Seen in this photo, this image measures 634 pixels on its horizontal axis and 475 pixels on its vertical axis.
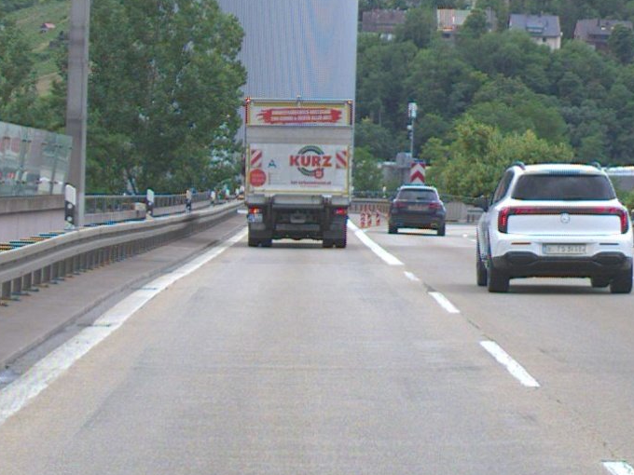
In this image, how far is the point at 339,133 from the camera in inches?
2964

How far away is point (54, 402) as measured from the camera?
69.6 ft

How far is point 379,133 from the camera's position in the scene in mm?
75278

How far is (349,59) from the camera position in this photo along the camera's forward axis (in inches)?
2962

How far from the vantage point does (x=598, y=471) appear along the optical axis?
1677 cm
